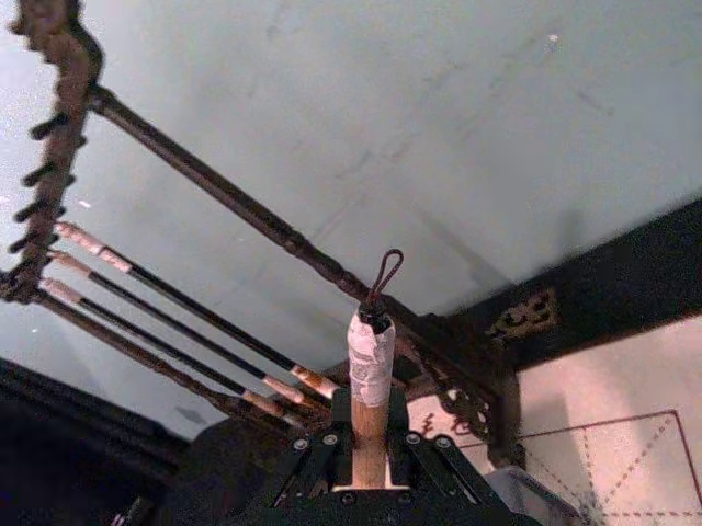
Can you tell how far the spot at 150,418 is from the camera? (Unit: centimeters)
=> 98.0
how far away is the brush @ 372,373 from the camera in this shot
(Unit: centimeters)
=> 14.0
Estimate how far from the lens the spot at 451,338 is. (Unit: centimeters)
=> 29.9
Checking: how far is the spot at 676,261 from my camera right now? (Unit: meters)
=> 0.282
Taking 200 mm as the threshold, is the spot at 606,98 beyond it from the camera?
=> Yes.
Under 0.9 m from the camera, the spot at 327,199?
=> Yes.
